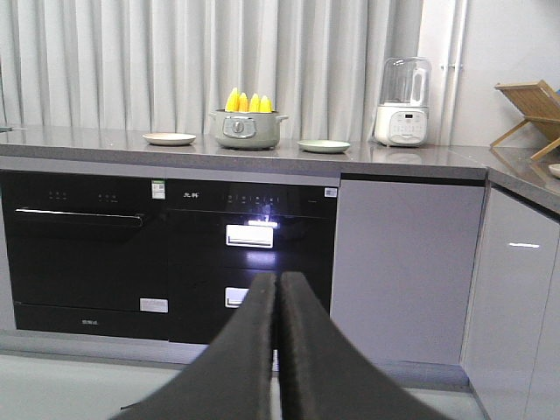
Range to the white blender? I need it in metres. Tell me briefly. Maybe 1.78 m.
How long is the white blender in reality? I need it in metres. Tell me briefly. Probably 0.36 m.
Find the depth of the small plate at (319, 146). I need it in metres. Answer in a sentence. That's 1.54 m.
